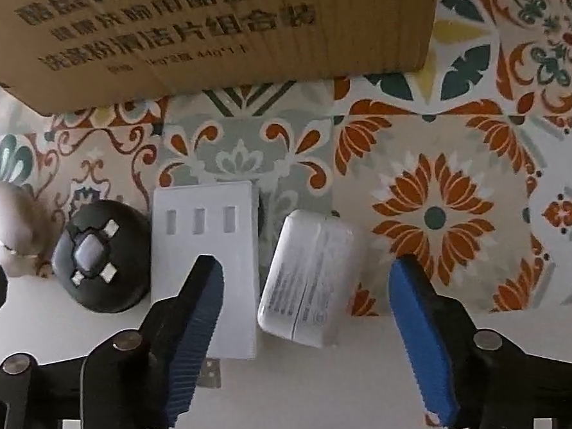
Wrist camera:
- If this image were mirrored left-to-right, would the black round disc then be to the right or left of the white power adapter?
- Right.
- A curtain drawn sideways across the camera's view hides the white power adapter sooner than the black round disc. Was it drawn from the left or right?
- Right.
